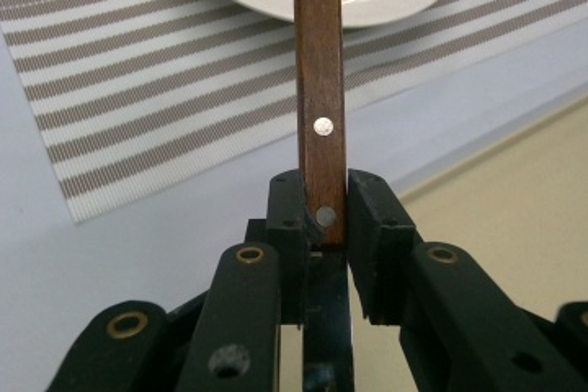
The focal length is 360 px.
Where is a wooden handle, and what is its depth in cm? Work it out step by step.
Location: (316, 98)
Endpoints: (299, 124), (344, 123)
Span in pixels = √((344 − 299)² + (124 − 123)²) = 45 px
Actual span ≈ 1.3 cm
Distance from the camera = focal length × actual span ÷ span in pixels = 360 × 1.3 ÷ 45 = 10.4 cm
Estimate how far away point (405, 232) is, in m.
0.076
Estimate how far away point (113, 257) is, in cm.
17.3
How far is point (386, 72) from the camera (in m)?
0.247
